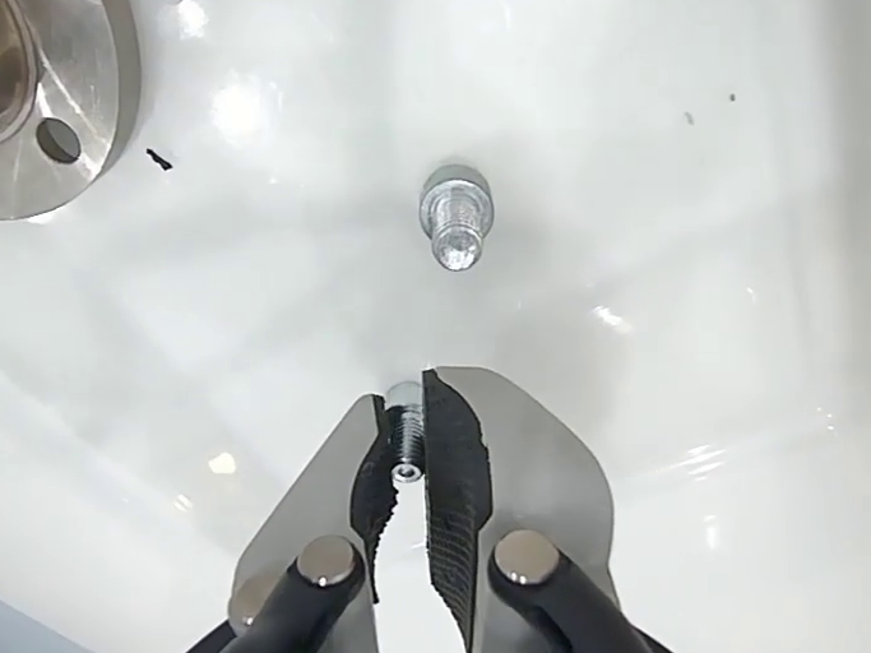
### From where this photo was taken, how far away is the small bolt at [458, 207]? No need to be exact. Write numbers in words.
Four inches

